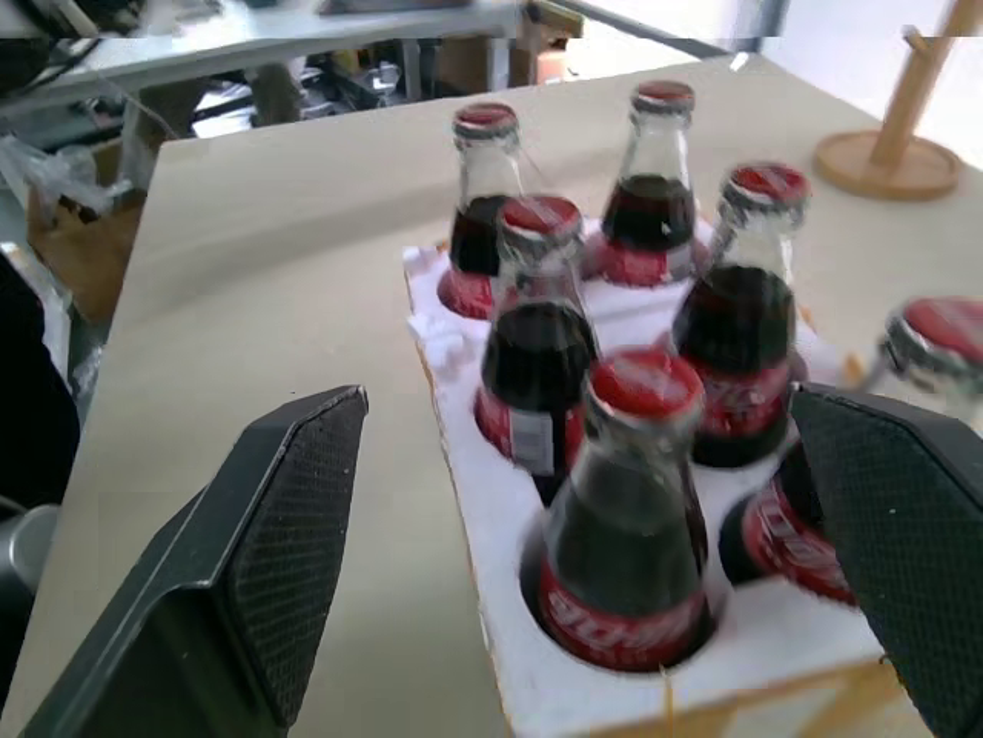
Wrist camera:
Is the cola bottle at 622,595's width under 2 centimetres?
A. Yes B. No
B.
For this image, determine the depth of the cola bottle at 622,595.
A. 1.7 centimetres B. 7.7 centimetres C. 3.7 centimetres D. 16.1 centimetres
D.
